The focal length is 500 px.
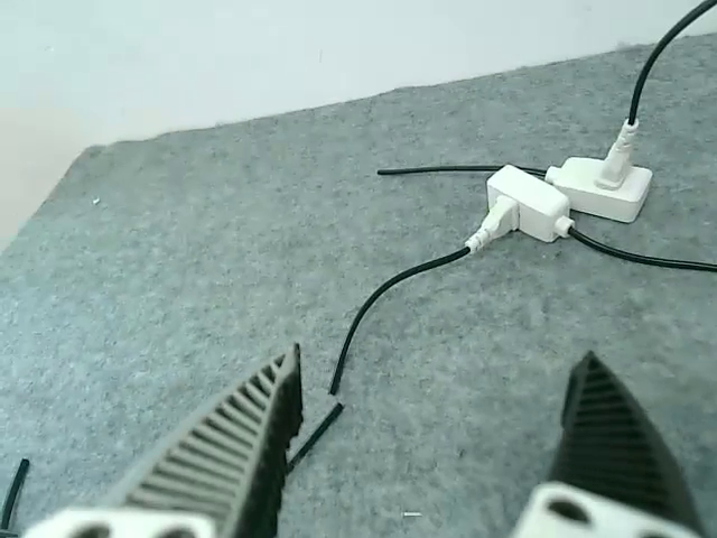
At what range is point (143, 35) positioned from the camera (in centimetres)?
47.0

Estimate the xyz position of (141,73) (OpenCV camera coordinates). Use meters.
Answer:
(-0.212, -0.194, 0.500)

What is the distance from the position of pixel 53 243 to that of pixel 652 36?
1.784ft

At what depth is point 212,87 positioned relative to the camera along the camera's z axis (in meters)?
0.501

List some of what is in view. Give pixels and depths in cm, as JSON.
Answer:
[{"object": "inserted plug", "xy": [491, 229], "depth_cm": 30.2}]

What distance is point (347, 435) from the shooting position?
0.847 feet

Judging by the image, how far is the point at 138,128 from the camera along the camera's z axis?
0.550 m

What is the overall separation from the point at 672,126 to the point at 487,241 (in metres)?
0.162

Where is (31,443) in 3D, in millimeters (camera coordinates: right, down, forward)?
(-201, 107, 313)

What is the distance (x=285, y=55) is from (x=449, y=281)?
0.287 meters

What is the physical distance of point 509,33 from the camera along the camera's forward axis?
0.423 meters

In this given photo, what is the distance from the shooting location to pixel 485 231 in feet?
0.990

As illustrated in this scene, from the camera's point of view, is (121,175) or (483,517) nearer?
(483,517)

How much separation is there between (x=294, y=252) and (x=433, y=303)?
115 mm

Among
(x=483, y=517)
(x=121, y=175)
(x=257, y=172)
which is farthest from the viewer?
(x=121, y=175)

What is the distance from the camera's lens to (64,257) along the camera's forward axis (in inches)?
17.39

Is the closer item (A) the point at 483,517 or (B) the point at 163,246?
(A) the point at 483,517

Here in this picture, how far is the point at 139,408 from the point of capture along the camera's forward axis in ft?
1.008
